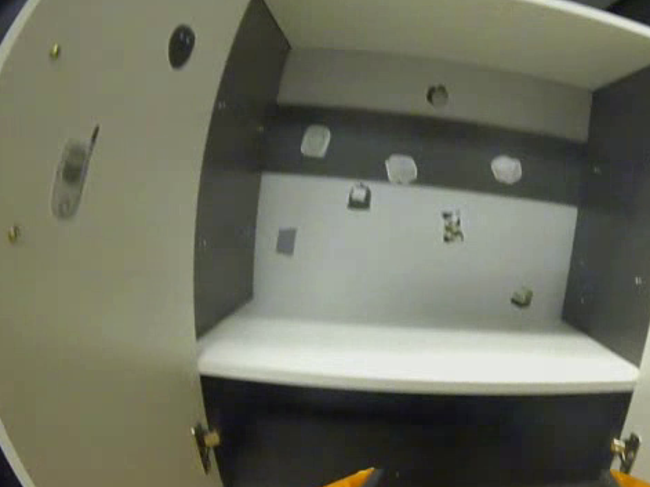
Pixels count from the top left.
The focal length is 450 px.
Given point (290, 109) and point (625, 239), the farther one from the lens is point (290, 109).
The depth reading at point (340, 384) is 385 millimetres.
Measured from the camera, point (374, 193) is 635 millimetres away.
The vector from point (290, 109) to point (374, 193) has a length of 195 millimetres.
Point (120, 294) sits 270 millimetres from the camera.
